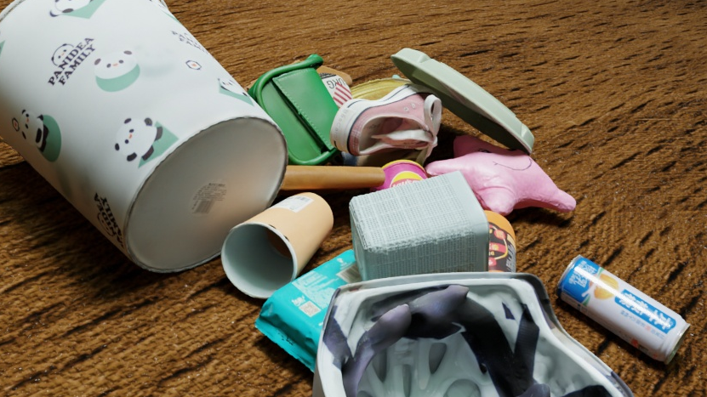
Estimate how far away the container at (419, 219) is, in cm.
72.4
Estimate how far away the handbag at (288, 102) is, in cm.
95.3
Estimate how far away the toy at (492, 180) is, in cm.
100.1
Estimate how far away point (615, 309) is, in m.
0.808
